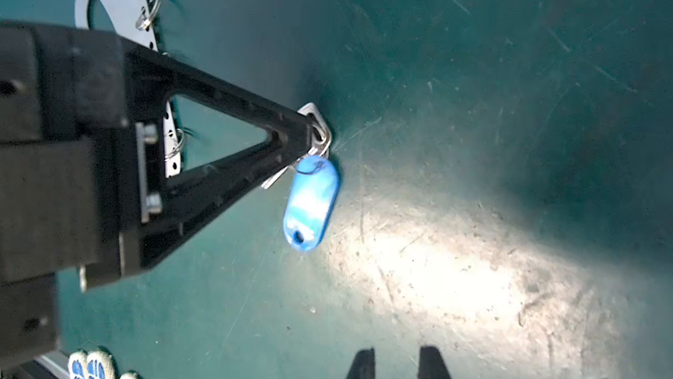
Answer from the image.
(1) Does the hand's line of travel pass the blue tag at (317,182) at a distance of 0.02 metres or less?
Solution: no
